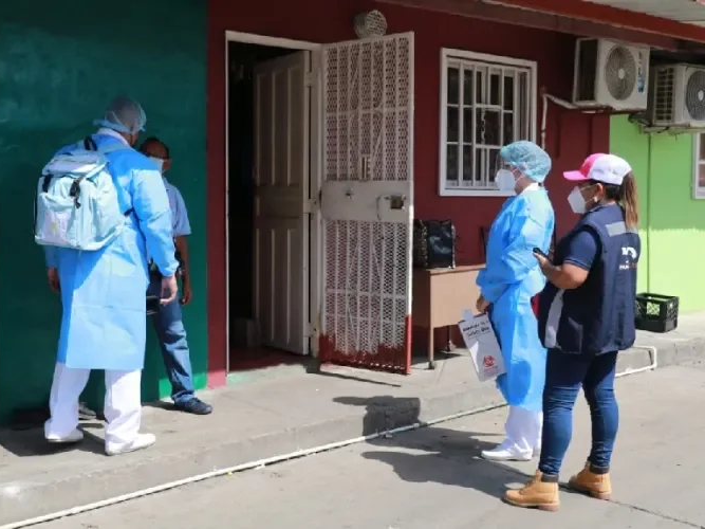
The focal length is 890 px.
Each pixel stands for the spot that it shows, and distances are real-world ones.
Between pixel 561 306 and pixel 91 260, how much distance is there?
2.36m

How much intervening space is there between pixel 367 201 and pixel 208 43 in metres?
1.63

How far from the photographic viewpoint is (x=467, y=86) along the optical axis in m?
7.94

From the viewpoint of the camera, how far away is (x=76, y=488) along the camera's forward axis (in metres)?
4.32

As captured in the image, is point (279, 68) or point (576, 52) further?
point (576, 52)

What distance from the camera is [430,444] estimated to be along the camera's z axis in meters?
5.58

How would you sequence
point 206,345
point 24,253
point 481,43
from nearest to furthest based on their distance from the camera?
point 24,253
point 206,345
point 481,43

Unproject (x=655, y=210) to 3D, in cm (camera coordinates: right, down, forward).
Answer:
(344, -62, 1023)

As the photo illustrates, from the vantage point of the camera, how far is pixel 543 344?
14.4 feet

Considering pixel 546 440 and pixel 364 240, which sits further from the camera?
pixel 364 240

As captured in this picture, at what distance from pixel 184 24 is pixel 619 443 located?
3914 millimetres

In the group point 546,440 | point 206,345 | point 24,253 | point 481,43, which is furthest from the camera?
point 481,43

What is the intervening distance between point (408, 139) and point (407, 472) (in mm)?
2494

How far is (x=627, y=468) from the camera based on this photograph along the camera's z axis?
17.0ft

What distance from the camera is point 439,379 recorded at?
22.1 ft

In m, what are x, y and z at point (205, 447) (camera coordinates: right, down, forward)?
(-0.80, 1.00, 4.86)

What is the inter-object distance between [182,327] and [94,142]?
1412 mm

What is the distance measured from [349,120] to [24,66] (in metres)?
2.53

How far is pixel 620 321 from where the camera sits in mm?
4318

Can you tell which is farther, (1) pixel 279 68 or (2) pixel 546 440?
(1) pixel 279 68

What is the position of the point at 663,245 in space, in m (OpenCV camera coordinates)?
(3.55, -0.21, 10.33)

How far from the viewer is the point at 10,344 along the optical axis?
517 cm

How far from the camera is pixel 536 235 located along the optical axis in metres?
4.88
